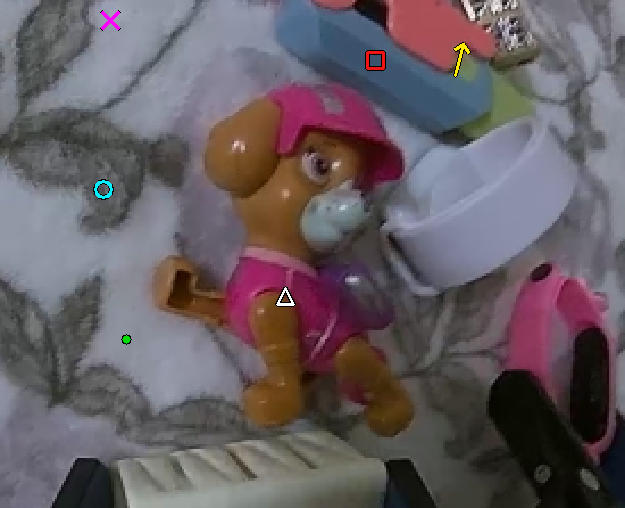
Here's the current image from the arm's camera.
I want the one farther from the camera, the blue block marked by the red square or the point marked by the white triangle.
The farther one is the blue block marked by the red square.
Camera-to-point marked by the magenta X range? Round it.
0.14 m, roughly.
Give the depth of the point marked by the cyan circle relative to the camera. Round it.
Approximately 0.13 m.
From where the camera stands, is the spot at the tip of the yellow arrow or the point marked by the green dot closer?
The point marked by the green dot sits closer.
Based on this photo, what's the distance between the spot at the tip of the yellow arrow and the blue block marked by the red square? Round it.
Around 0.04 m.
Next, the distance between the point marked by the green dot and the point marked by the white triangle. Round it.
Looks like 0.04 m.
